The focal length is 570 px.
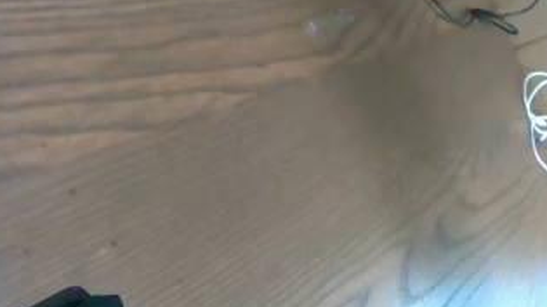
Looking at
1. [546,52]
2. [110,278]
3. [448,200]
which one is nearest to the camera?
[110,278]

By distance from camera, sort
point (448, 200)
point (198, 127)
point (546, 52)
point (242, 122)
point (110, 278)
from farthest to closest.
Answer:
point (546, 52) → point (448, 200) → point (242, 122) → point (198, 127) → point (110, 278)

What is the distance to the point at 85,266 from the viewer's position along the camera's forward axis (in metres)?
0.317

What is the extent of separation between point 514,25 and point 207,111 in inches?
26.86

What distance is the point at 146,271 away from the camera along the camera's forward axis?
0.338 metres

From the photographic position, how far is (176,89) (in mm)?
390

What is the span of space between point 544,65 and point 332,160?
22.90 inches

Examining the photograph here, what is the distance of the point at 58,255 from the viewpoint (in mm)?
309

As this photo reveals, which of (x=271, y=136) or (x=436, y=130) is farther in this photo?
(x=436, y=130)

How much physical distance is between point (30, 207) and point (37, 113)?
5.0cm

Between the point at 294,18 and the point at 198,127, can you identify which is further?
the point at 294,18

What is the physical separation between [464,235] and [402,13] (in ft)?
0.880

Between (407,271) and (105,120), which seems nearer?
(105,120)

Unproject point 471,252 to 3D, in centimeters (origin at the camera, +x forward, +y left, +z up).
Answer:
(59.4, -21.6, -10.9)

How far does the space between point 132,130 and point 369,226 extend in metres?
0.223

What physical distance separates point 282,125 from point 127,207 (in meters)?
0.149

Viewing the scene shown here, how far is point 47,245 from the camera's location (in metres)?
0.307

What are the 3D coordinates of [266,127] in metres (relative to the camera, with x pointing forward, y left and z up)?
(0.437, 0.004, 0.020)

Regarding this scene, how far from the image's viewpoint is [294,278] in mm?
411

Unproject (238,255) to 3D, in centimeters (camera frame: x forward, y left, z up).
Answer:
(38.5, 2.1, -6.7)

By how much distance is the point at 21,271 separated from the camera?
295 mm

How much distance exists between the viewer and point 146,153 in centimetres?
36.0

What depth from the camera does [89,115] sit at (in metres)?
0.342
